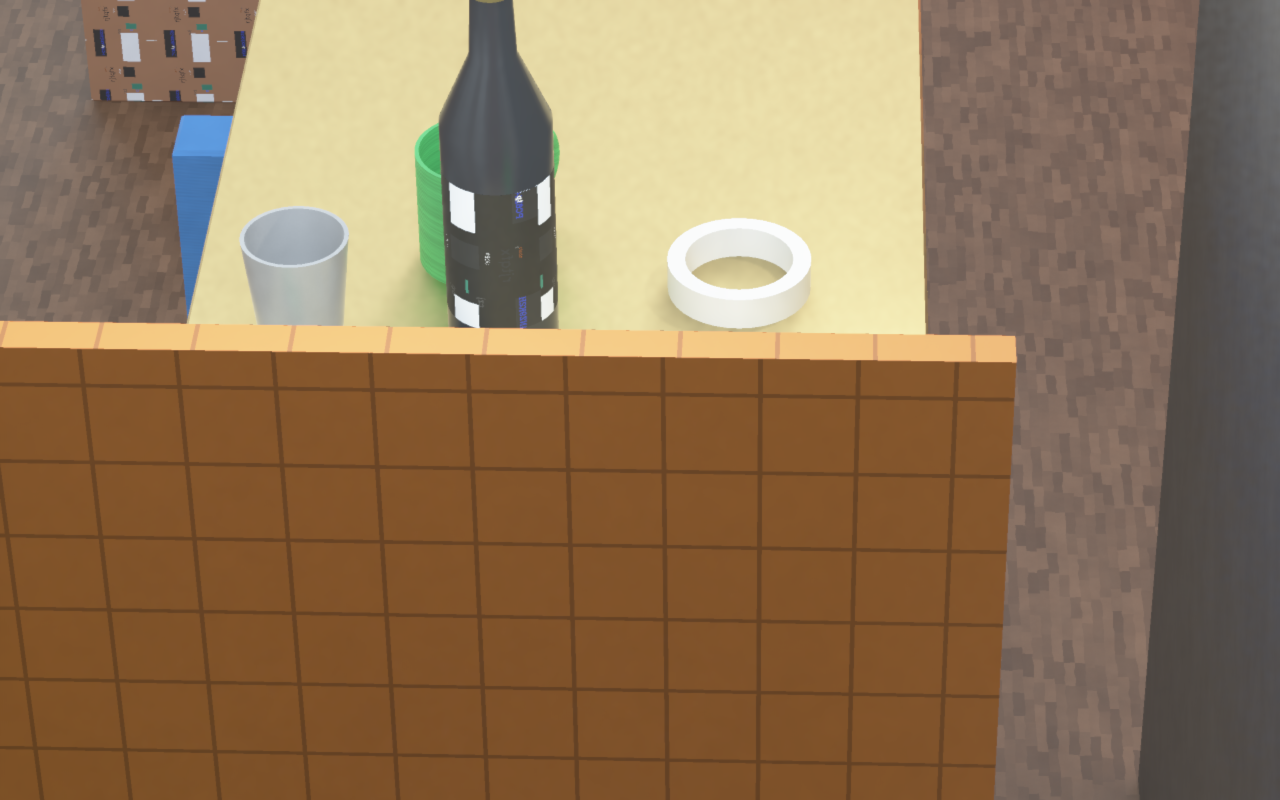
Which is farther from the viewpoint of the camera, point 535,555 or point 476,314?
point 476,314

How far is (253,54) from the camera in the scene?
3167 mm

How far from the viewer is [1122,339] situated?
4.47 meters

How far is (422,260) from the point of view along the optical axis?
293.2 cm

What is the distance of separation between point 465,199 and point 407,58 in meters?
0.44

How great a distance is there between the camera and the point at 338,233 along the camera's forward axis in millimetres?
2791

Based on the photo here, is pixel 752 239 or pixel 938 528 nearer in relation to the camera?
pixel 938 528

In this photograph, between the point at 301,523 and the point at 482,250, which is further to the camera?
the point at 482,250

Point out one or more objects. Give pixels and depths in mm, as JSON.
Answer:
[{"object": "cup", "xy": [296, 266], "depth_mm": 2744}]

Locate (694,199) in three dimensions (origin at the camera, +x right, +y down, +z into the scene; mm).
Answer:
(39, -145, 3000)

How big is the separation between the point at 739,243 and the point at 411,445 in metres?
1.09

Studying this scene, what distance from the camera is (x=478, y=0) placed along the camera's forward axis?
267.7 cm

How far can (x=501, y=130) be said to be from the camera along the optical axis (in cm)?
271.3

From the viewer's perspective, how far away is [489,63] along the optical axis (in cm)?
270.2

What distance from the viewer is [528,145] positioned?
2722mm

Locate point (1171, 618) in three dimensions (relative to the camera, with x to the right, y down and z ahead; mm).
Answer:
(457, 188, 3564)

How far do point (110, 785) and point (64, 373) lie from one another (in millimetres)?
246

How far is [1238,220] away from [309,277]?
72.7 cm
